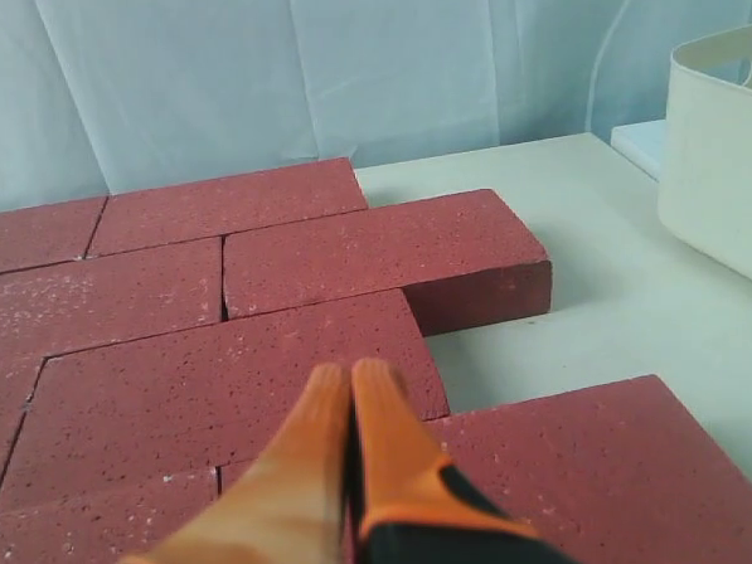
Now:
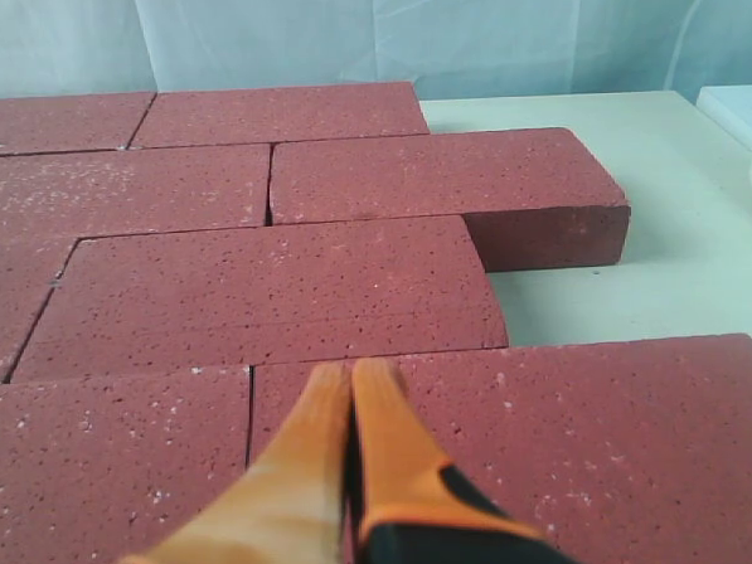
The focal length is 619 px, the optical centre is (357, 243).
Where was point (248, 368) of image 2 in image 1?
[215, 469]
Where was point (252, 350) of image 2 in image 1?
[217, 451]
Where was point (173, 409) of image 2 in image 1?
[148, 521]
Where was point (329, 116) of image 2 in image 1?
[273, 201]
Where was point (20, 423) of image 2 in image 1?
[7, 553]
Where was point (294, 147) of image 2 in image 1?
[243, 238]
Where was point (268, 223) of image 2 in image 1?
[224, 318]
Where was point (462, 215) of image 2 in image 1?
[402, 288]
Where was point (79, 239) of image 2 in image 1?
[46, 359]
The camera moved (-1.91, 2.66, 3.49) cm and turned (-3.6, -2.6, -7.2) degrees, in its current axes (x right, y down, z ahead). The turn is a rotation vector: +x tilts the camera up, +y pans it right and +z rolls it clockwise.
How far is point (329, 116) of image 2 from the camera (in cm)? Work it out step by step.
In image 1: (273, 201)
Lens distortion: small
With the camera's turn undone = (273, 201) rotated by (3.6, 2.6, 7.2) degrees = (309, 154)
Parallax in y = 154 - 116 = 38 px
Pixels from centre = 154 - 243 = -89 px
Depth = (focal length · move down - pixels from centre · move ahead) / parallax = (619 · 2.66 - (-89) · 3.49) / 38 = (1646.54 - (-310.61)) / 38 = 1957.15 / 38 = 51.5 cm
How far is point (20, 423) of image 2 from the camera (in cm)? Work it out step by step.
In image 1: (7, 553)
Lens distortion: small
With the camera's turn undone = (7, 553) rotated by (3.6, 2.6, 7.2) degrees = (20, 457)
Parallax in y = 457 - 423 = 34 px
Pixels from centre = 457 - 243 = 214 px
Depth = (focal length · move down - pixels from centre · move ahead) / parallax = (619 · 2.66 - 214 · 3.49) / 34 = (1646.54 - 746.86) / 34 = 899.68 / 34 = 26.5 cm
